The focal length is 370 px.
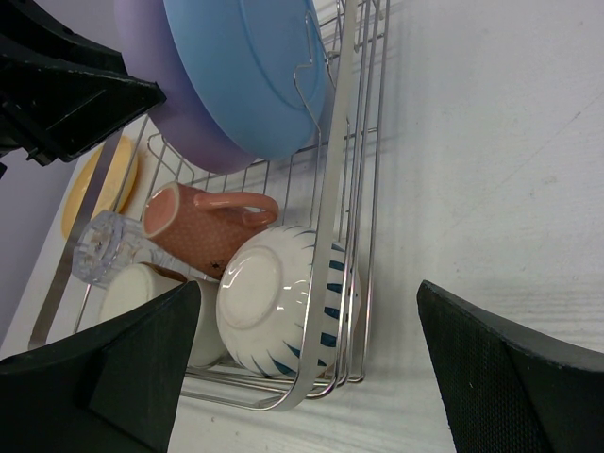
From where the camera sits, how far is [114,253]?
29.8cm

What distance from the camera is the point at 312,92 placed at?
12.09 inches

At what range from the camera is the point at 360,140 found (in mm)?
340

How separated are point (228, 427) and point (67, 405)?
278 mm

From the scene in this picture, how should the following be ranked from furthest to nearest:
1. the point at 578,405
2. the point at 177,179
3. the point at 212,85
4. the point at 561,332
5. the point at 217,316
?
the point at 177,179 → the point at 217,316 → the point at 212,85 → the point at 561,332 → the point at 578,405

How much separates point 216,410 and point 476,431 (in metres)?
0.276

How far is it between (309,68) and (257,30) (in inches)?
2.72

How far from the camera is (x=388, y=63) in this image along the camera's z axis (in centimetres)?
35.7

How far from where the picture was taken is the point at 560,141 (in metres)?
0.239

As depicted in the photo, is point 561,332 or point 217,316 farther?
point 217,316

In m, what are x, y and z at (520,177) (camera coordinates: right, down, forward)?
(0.141, -0.036, 0.245)

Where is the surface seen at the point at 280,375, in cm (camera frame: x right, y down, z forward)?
(-1.7, 8.6, 22.5)

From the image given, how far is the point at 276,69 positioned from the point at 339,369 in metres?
0.204

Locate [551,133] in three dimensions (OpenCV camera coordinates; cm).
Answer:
(16.1, -6.6, 24.4)

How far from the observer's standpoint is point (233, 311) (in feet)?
0.787

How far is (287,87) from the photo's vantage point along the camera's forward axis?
0.901 ft

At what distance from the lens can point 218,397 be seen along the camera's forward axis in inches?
12.18

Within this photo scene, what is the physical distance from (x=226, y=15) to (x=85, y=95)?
105 mm

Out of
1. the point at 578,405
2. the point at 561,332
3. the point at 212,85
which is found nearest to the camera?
the point at 578,405

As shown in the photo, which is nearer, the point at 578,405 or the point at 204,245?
the point at 578,405

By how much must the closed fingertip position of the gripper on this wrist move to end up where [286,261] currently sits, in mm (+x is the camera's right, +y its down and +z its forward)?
(-13, 0, 84)

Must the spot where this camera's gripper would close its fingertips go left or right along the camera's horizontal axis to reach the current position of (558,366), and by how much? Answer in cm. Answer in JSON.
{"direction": "right", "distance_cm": 4.7}

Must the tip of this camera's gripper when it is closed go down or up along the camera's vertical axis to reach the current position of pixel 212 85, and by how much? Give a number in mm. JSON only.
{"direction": "up", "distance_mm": 110}

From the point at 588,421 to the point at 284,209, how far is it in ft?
1.033

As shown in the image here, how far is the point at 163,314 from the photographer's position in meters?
0.109

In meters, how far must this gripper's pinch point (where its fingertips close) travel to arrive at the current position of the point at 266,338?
0.089

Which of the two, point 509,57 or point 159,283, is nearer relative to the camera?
point 159,283
